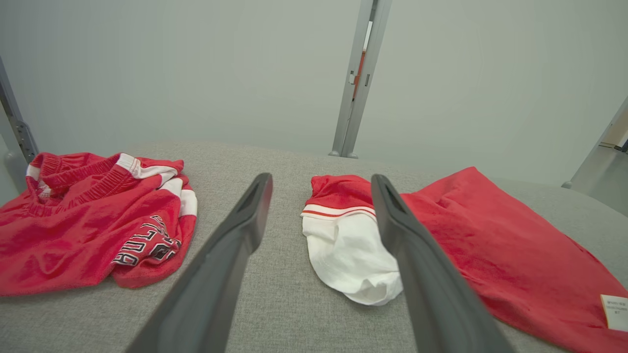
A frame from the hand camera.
What's the z-distance of the point at (282,260) from the camera, in cm? Format: JSON
Answer:
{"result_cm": 24.0}
Which is farther from the spot the photo was taken from, the point at (59,328) or the point at (366,111)? Format: JSON
Answer:
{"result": "point at (366,111)"}
the point at (68,236) further from lens than the point at (512,141)
Format: JSON
Answer:
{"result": false}
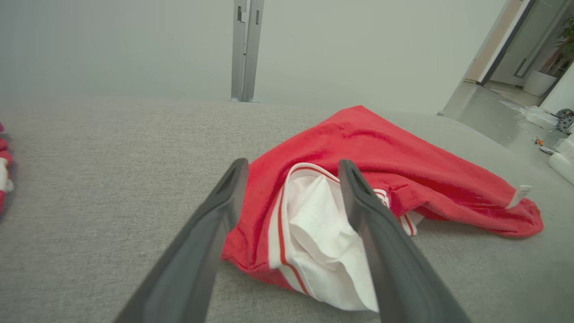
What's the z-distance of the point at (351,134) from the camera, in cm? Format: JSON
Answer:
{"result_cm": 27.3}
Which is farther from the spot the photo was taken from, the point at (255,77) or the point at (203,217)? Format: JSON
Answer:
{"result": "point at (255,77)"}
the point at (241,48) further from lens than the point at (501,65)
Format: JSON
Answer:
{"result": false}
